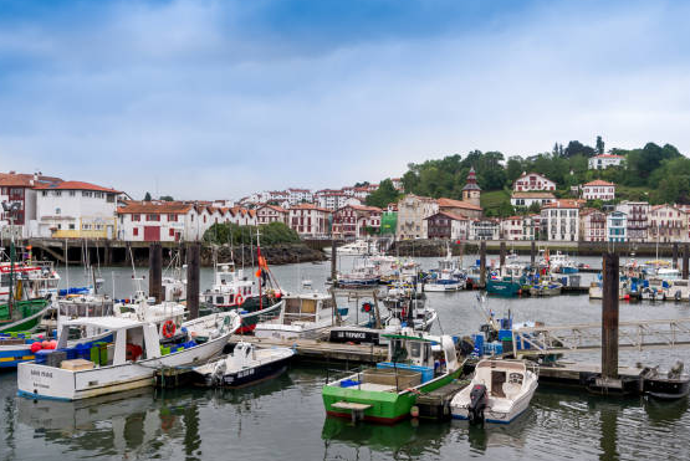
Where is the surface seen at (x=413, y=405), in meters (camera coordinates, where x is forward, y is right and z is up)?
(17.75, 1.91, -4.91)

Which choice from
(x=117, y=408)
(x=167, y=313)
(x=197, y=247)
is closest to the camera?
(x=117, y=408)

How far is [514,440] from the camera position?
16604 millimetres

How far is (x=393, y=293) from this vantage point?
45081 mm

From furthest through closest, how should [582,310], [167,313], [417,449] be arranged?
[582,310] → [167,313] → [417,449]

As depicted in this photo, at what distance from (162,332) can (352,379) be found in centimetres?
814

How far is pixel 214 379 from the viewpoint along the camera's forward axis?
21.3m

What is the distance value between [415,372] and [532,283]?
41.1 meters

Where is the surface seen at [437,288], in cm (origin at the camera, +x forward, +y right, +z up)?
(5817, 843, -537)

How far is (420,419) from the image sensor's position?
17807mm

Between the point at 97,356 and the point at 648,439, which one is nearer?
the point at 648,439

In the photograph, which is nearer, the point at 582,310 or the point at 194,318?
the point at 194,318

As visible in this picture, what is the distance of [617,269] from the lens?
20.3 metres

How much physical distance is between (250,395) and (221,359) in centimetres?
184

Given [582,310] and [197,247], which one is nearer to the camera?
[197,247]

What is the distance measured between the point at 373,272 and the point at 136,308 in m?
46.8

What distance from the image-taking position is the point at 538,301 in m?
51.9

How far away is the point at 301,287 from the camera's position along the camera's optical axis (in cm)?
5417

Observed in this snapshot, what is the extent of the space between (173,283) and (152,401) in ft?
63.2

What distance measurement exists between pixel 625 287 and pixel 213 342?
41.7 meters

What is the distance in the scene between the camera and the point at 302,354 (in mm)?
25203

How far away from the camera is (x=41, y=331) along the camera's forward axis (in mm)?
28656

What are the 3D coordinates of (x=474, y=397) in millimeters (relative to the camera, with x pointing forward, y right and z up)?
(17435, 3559, -4588)
